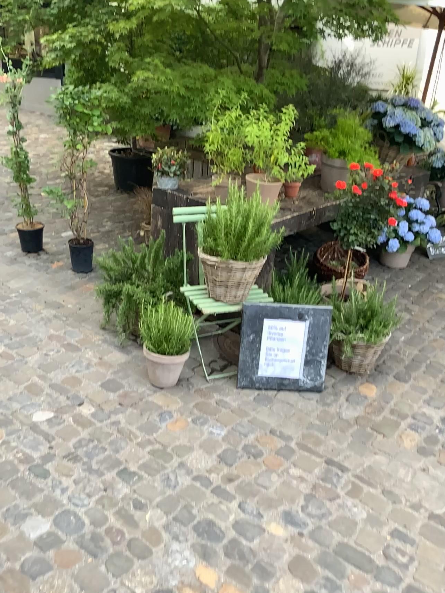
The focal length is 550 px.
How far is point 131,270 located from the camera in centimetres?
326

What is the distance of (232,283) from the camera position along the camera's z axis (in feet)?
9.13

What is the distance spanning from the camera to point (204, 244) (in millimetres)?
2749

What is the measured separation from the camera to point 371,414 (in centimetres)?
270

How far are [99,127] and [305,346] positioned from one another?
2.18m

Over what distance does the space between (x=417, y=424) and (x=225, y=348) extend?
1.06 meters

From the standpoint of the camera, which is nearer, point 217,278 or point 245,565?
point 245,565

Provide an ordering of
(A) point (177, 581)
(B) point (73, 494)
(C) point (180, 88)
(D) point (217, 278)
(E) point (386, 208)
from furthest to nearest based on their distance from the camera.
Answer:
1. (C) point (180, 88)
2. (E) point (386, 208)
3. (D) point (217, 278)
4. (B) point (73, 494)
5. (A) point (177, 581)

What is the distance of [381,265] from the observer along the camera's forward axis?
4364 millimetres

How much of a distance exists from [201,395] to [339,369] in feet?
2.67

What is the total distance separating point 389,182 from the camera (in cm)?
297

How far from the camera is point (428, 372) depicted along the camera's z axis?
3089mm

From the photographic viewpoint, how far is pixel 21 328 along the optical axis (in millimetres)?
3139

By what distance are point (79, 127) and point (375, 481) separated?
293 centimetres

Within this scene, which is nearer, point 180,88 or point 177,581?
point 177,581

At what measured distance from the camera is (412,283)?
14.1 feet

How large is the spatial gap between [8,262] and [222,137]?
1.93 metres

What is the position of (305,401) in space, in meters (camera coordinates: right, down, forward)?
(0.42, 0.52, 2.77)

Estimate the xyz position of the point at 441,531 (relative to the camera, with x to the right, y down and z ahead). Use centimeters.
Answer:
(80, 86, 203)

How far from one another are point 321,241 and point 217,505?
2.60 meters

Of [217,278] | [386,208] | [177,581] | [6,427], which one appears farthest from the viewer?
[386,208]

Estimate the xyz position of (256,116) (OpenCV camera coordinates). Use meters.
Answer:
(0.19, -1.03, 3.16)

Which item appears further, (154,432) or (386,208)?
(386,208)
